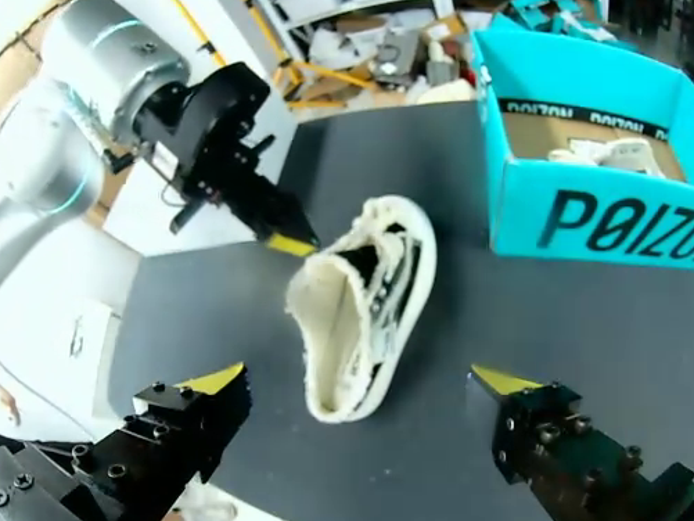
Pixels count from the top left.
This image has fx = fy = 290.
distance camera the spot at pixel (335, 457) 27.6cm
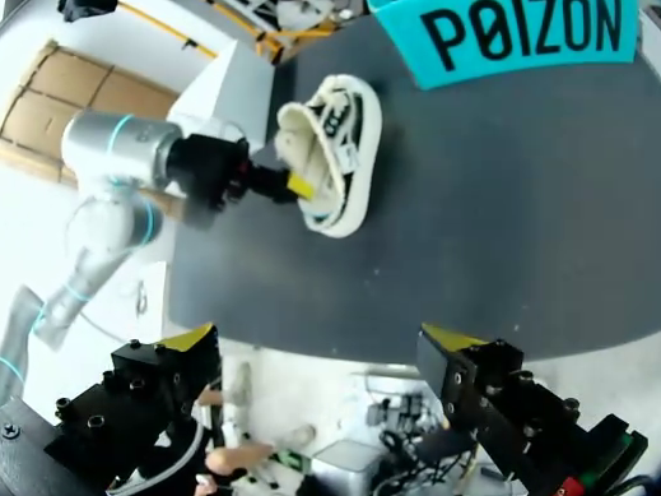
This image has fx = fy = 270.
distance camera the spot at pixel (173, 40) 132.5cm
